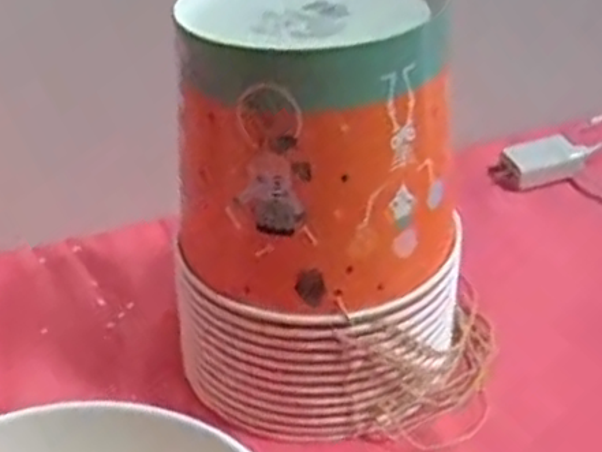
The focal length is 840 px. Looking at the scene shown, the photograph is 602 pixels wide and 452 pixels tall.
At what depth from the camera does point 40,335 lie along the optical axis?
1.753ft

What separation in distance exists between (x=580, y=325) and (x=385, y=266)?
262 millimetres

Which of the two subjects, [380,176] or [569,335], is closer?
[380,176]

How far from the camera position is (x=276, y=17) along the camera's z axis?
0.422 metres

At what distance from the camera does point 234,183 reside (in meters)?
0.404

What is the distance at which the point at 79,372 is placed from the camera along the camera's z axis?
510mm

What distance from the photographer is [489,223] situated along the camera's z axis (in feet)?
2.265

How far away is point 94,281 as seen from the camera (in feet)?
1.972

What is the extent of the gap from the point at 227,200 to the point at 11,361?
0.211m

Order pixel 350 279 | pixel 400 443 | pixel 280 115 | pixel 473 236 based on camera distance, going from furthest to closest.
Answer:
1. pixel 473 236
2. pixel 400 443
3. pixel 350 279
4. pixel 280 115

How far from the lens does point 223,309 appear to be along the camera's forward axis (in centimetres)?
43.8

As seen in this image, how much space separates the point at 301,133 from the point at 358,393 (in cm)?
15.3

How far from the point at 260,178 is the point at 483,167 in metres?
0.358

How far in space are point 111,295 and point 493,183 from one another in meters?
0.327

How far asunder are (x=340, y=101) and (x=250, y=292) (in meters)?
0.110

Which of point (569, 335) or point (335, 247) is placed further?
point (569, 335)

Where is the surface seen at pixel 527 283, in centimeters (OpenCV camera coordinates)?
(17.4, 4.5, 65.7)

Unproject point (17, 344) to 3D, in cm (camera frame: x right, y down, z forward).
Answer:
(-18.3, 7.7, 53.3)

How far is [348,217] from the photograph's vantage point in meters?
0.398

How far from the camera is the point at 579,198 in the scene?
66.8 cm

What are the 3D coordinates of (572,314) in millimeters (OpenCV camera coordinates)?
(199, 65, 625)

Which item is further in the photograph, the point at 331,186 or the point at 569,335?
the point at 569,335

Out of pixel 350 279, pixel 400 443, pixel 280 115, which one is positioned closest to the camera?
pixel 280 115
